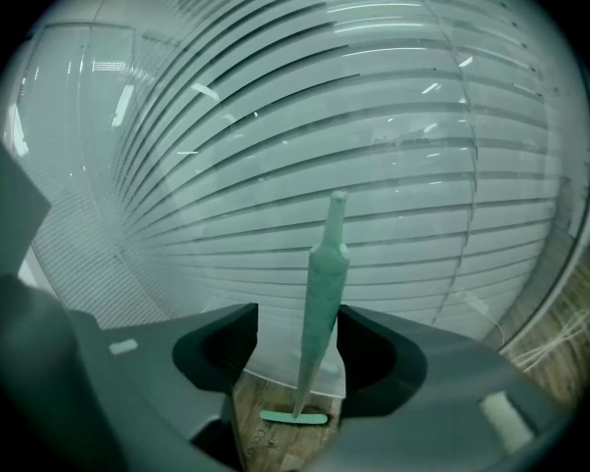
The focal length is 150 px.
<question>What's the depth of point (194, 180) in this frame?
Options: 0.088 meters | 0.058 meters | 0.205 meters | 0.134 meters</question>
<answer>0.134 meters</answer>
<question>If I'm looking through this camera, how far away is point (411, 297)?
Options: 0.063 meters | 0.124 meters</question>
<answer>0.124 meters</answer>
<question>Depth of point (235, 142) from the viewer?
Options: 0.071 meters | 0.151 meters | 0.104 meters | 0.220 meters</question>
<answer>0.104 meters</answer>
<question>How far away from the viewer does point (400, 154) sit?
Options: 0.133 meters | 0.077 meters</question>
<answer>0.077 meters</answer>
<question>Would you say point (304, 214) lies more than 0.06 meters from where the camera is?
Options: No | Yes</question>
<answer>Yes</answer>
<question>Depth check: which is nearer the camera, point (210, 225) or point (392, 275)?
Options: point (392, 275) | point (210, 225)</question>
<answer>point (392, 275)</answer>
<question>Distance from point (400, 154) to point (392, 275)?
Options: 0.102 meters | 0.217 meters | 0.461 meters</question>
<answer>0.102 meters</answer>
